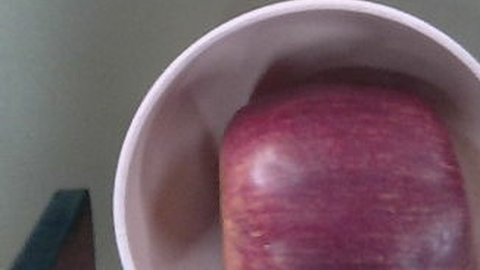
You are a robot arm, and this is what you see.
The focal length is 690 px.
### Is the gripper's aim off the bowl at pixel (280,45) by no more than 4 cm?
Yes.

### How far does the arm still need to advance before the fingertips are even with the apple at pixel (345,214)? I need it in cm. No need to be exact.
2 cm.

### how much further forward from the fingertips to the bowl at pixel (280,45)
I need it in cm. No need to be exact.
7 cm.

